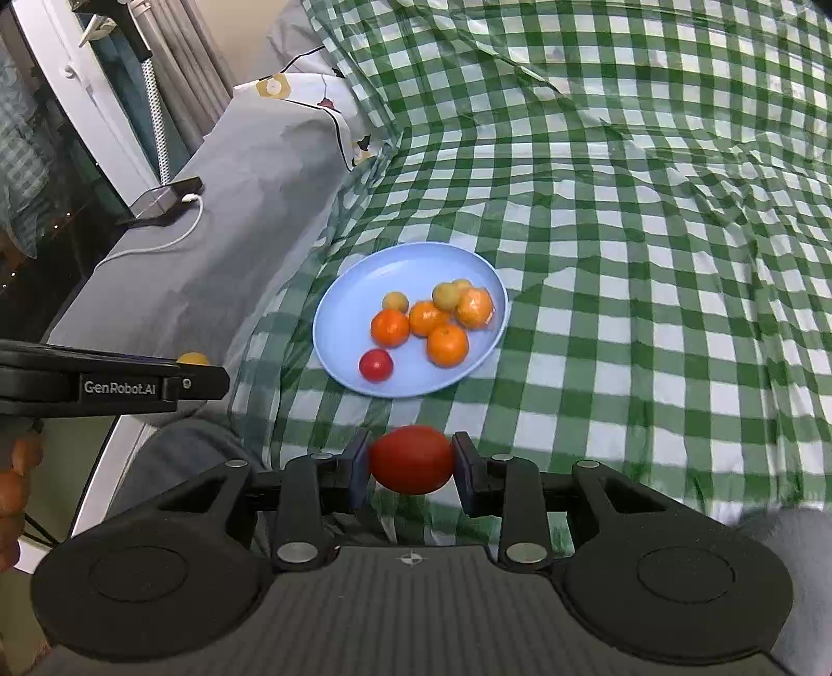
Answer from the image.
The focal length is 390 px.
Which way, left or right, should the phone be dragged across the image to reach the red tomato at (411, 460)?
right

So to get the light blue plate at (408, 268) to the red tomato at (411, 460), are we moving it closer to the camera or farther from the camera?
closer

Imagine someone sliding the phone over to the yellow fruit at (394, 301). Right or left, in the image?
right

